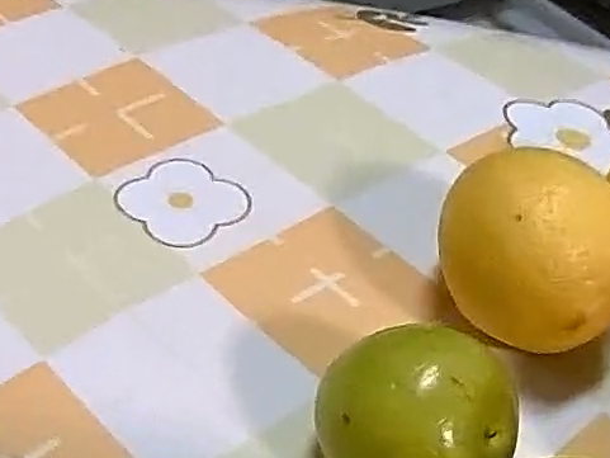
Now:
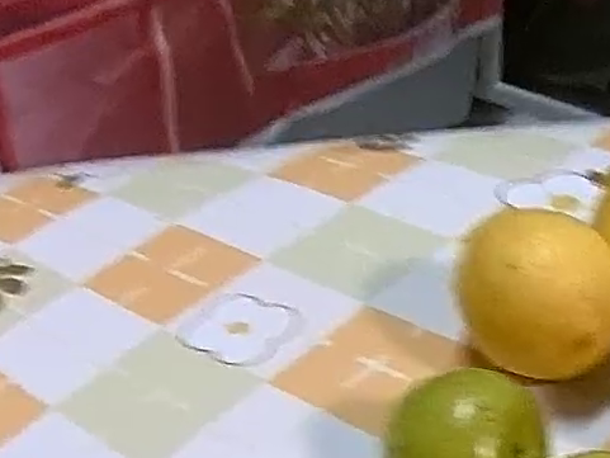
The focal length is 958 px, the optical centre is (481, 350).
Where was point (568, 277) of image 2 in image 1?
[580, 245]
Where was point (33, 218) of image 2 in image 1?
out of view
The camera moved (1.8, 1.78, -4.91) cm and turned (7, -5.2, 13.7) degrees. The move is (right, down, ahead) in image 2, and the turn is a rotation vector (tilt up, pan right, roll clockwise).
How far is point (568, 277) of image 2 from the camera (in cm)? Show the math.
In image 1: (580, 245)
Lens distortion: small
With the camera's turn undone = (580, 245) rotated by (-7, 5.2, -13.7) degrees = (653, 330)
Shift in x = 653 - 568 = 85 px
Pixels from centre = 653 - 481 = 172 px
Depth = (focal length * move right - pixels from centre * move ahead) / shift = (958 * 1.8 - 172 * (-4.91)) / 85 = (1724.4 - (-844.52)) / 85 = 2568.92 / 85 = 30.2 cm
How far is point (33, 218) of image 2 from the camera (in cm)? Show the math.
In image 1: out of view, so can't triangulate
Depth ≈ 41.8 cm
